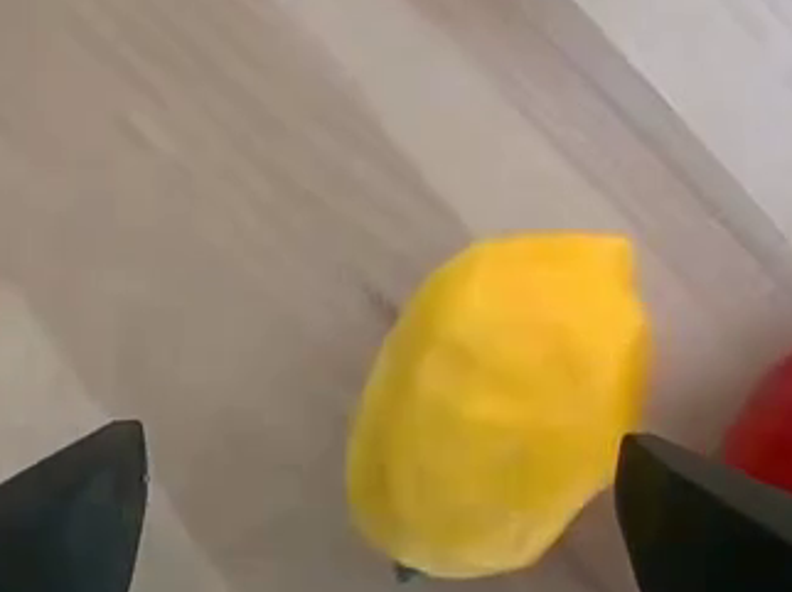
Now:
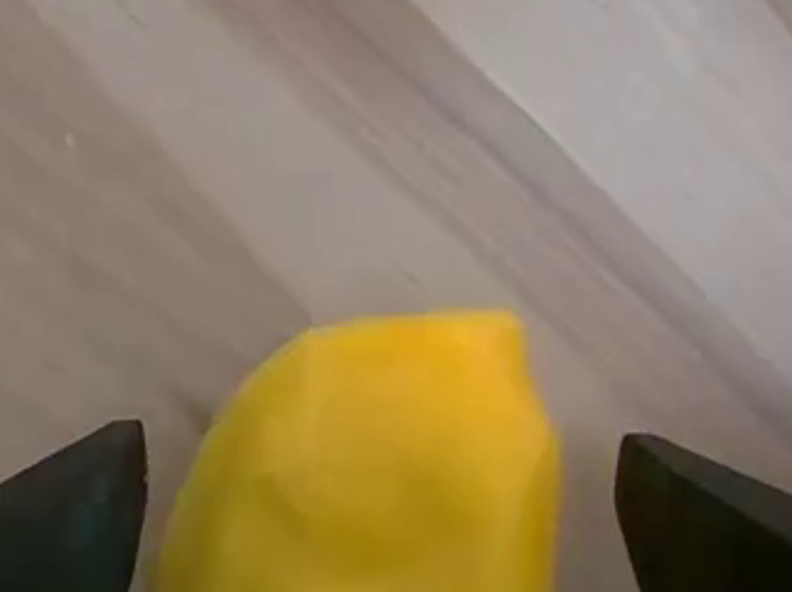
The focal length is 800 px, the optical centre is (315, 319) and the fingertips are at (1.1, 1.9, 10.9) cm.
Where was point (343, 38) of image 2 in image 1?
[508, 17]
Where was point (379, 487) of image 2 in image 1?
[526, 347]
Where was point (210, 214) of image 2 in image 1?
[395, 152]
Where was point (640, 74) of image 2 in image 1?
[751, 60]
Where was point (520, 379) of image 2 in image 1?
[627, 281]
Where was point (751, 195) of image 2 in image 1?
out of view
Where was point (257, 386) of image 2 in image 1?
[440, 272]
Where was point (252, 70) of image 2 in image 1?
[435, 40]
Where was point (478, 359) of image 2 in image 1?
[599, 265]
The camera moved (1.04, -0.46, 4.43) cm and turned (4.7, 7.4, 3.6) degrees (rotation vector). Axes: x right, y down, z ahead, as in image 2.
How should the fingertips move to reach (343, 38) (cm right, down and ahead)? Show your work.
Match in image 1: (508, 17)
Lens distortion: small
With the camera's turn undone = (508, 17) rotated by (-4.7, -7.4, -3.6) degrees = (381, 88)
Parallax in y = 88 - 38 = 50 px
Pixels from centre = 88 - 319 = -231 px
Depth = (focal length · move down - pixels from centre · move ahead) / parallax = (800 · (-0.46) - (-231) · 4.43) / 50 = (-368 - (-1023.33)) / 50 = 655.33 / 50 = 13.1 cm
Right of the camera = (x - centre x) · depth / focal length = (343 - 315) · 13.1 / 800 = 0.5 cm
Down from the camera = (y - centre y) · depth / focal length = (38 - 319) · 13.1 / 800 = -4.6 cm
From the fingertips = (right, down, depth) - fingertips = (0.5, -4.6, 13.1) - (1.1, 1.9, 10.9) = (-0.6, -6.5, 2.2) cm
Would closing now pinch that exact spot? no
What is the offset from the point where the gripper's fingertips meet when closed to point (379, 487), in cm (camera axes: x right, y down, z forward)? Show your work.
Match in image 1: (526, 347)
Lens distortion: small
With the camera's turn undone = (526, 347) rotated by (-4.7, -7.4, -3.6) degrees = (423, 402)
Parallax in y = 402 - 487 = -85 px
Pixels from centre = 402 - 319 = 83 px
Depth = (focal length · move down - pixels from centre · move ahead) / parallax = (800 · (-0.46) - 83 · 4.43) / (-85) = (-368 - 367.69) / (-85) = -735.69 / (-85) = 8.7 cm
Right of the camera = (x - centre x) · depth / focal length = (379 - 315) · 8.7 / 800 = 0.7 cm
Down from the camera = (y - centre y) · depth / focal length = (487 - 319) · 8.7 / 800 = 1.8 cm
From the fingertips = (right, down, depth) - fingertips = (0.7, 1.8, 8.7) - (1.1, 1.9, 10.9) = (-0.4, -0.1, -2.2) cm
Would closing now pinch that exact spot? yes
